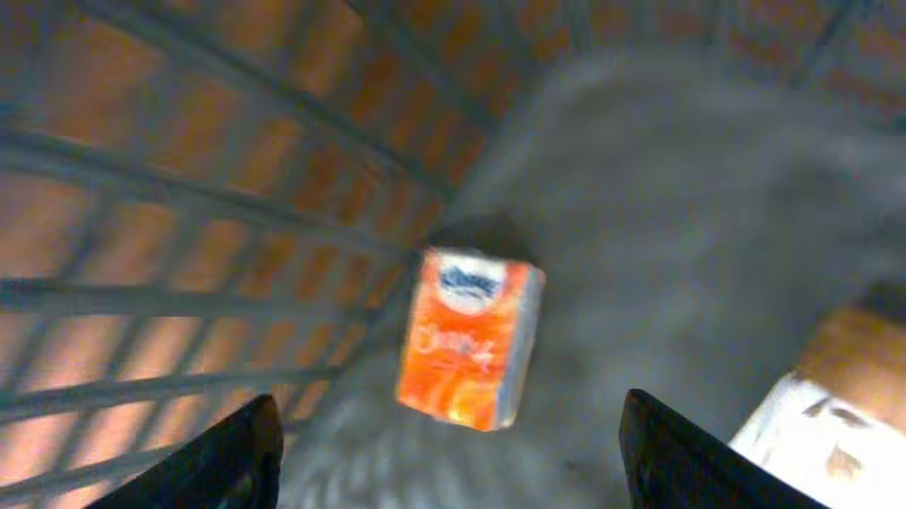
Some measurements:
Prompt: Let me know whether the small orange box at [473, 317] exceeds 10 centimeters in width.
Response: No

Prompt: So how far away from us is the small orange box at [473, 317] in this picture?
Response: I'd say 204 millimeters.

